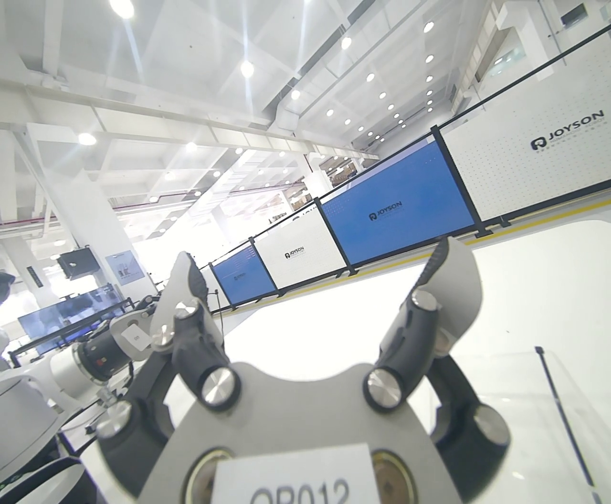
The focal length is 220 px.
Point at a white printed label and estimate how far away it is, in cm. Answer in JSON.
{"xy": [338, 475], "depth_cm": 4.3}
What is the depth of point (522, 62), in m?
4.300
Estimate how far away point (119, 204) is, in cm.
435.5
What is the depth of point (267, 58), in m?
3.184
